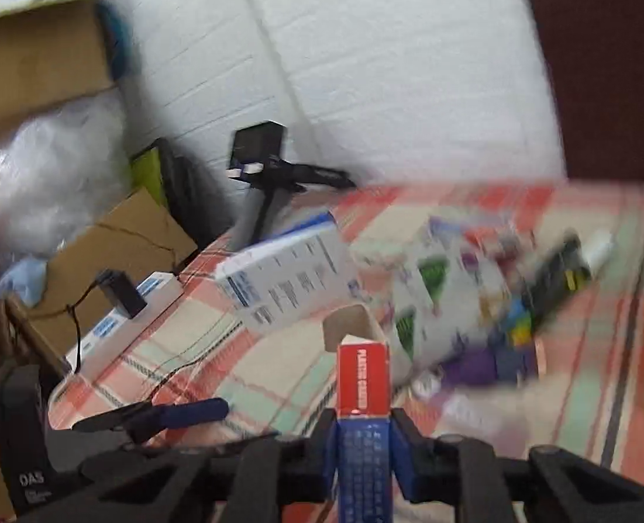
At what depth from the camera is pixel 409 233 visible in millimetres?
447

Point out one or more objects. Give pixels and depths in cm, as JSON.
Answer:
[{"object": "plaid cloth", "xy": [561, 425], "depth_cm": 20.2}]

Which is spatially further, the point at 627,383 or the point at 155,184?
the point at 155,184

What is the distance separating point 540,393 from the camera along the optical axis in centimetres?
22.7

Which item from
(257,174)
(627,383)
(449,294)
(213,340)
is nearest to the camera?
(627,383)

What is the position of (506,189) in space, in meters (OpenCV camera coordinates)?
(0.204, -0.086, 0.457)

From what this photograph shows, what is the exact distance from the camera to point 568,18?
324 mm

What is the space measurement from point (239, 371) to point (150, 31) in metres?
0.69

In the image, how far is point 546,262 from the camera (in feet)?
1.00

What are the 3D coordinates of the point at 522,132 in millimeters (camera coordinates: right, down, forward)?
(223, -155, 448)

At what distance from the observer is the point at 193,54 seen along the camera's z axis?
2.240 ft

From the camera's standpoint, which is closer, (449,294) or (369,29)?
(449,294)

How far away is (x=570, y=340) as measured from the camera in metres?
0.25

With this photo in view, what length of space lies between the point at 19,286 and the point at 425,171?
630mm

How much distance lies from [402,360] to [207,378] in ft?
0.64

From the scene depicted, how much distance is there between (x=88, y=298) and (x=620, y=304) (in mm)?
697

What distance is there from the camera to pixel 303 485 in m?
0.08

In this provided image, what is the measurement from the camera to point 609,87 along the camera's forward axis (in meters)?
0.33
